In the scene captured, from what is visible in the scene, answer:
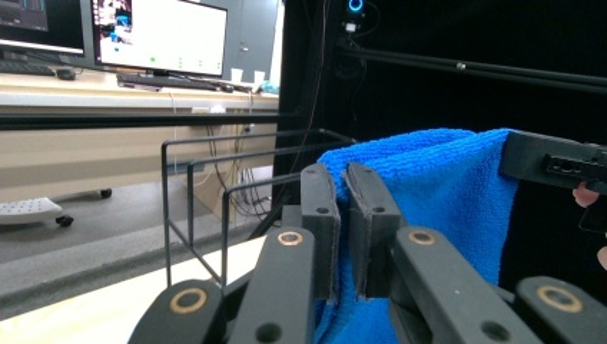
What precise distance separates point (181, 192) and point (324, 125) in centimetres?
115.7

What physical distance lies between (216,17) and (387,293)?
6.186ft

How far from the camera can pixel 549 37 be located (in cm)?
91.0

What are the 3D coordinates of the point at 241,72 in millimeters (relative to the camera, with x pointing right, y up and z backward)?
(-418, 663, -2064)

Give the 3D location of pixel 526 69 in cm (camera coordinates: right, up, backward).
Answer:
(66.4, 30.7, -92.2)

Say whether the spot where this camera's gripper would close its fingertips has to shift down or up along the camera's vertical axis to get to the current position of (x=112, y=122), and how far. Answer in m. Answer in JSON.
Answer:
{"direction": "up", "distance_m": 0.158}

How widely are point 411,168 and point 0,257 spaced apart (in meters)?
1.798

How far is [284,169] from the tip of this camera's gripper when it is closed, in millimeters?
1516

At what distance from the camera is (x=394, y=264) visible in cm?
7.4

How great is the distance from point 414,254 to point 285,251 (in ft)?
0.090

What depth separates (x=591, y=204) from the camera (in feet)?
0.579

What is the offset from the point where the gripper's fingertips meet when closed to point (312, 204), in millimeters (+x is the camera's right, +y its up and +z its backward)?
(-7, -1, 30)

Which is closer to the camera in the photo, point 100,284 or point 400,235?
point 400,235

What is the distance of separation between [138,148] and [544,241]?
5.131ft

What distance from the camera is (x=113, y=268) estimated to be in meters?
1.333

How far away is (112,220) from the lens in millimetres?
1664

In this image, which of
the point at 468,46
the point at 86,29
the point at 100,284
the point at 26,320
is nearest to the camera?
the point at 26,320

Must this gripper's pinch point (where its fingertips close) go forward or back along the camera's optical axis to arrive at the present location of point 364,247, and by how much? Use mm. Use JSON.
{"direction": "back", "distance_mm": 35}

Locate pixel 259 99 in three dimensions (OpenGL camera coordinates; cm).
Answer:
(-23.7, 38.8, -166.3)

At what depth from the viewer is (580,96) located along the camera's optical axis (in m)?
0.875

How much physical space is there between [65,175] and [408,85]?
55.53 inches

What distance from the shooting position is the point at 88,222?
5.282 ft

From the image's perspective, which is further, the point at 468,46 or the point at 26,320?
the point at 468,46

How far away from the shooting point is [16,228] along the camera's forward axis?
1.474 metres

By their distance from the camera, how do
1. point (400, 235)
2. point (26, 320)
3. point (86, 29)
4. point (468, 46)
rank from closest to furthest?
1. point (400, 235)
2. point (26, 320)
3. point (468, 46)
4. point (86, 29)

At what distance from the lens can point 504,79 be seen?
963mm
